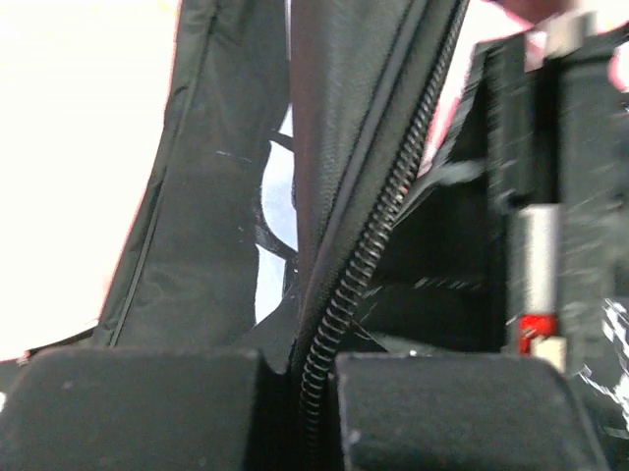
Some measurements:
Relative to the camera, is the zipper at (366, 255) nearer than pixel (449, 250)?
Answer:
Yes.
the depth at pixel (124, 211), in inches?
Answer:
Close to 9.1 in.
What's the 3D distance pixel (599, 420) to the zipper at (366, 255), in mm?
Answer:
That's roughly 379 mm.
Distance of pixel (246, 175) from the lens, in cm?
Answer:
Close to 26.3 cm.
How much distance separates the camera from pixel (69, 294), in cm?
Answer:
Looks like 21.9 cm.
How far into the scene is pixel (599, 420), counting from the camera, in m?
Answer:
0.325 m.
